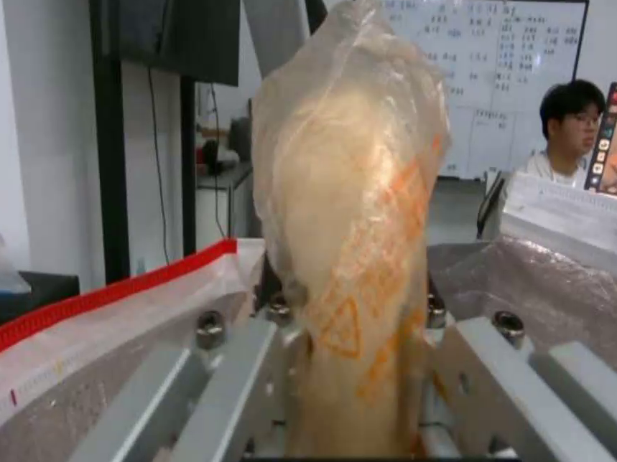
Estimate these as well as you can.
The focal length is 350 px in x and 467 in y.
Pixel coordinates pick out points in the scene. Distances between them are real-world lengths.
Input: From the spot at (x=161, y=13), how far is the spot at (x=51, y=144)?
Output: approx. 30.7 centimetres
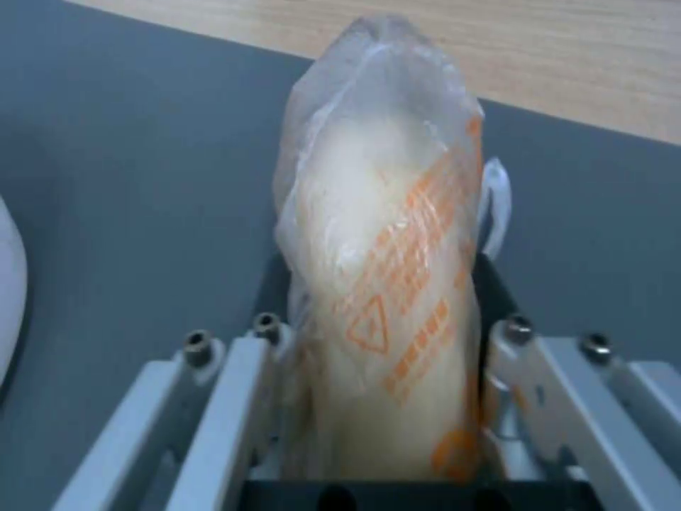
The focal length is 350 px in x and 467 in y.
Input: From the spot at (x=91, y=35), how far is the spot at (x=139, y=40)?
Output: approx. 4.4 centimetres
